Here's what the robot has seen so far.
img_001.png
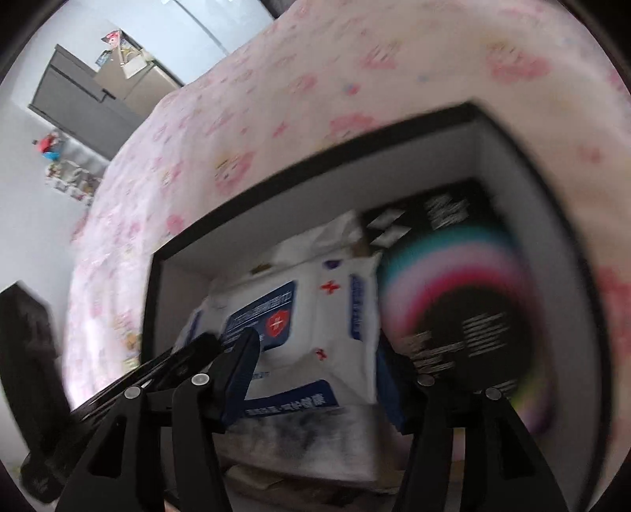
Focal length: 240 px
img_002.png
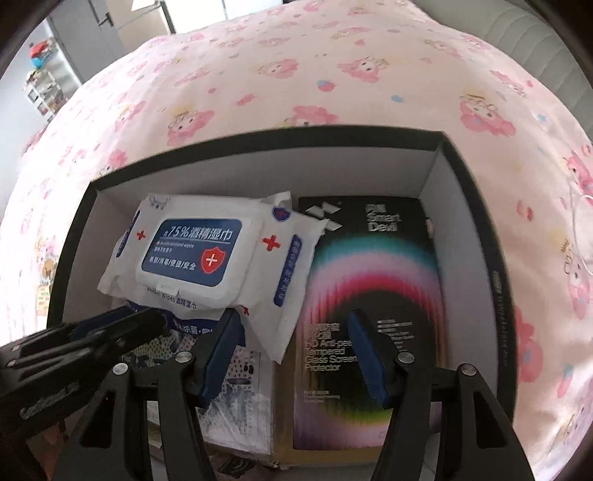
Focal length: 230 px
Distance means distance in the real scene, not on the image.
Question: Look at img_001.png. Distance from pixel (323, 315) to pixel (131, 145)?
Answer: roughly 45.3 inches

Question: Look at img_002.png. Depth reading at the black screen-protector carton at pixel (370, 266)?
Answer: It's roughly 5.8 inches from the lens.

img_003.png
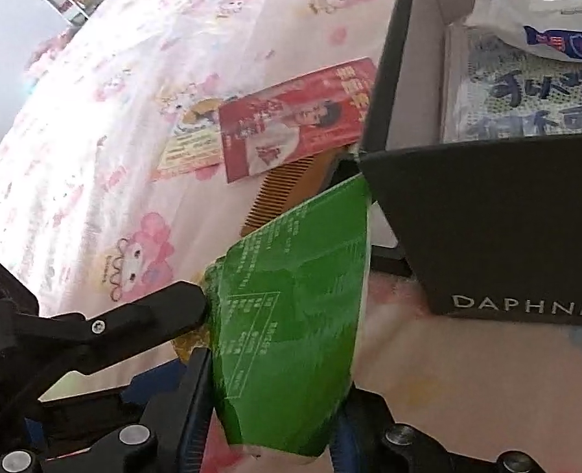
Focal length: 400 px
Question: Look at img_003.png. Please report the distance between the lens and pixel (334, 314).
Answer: 3.8 inches, roughly.

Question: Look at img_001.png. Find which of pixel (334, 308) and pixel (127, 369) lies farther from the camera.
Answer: pixel (127, 369)

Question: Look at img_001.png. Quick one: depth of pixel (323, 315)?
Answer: I'd estimate 4.5 inches.

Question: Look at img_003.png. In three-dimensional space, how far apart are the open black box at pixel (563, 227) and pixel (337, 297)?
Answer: That's roughly 3.0 inches.

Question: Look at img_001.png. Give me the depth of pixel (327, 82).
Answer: 11.8 inches or so.

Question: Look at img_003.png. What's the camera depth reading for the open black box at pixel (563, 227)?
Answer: I'd estimate 4.1 inches.

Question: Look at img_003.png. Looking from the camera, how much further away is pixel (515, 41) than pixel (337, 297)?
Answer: I'd say 2.7 inches.

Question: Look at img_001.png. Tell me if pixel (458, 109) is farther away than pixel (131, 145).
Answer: no

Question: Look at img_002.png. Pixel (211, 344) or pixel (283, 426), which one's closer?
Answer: Pixel (211, 344) is nearer.

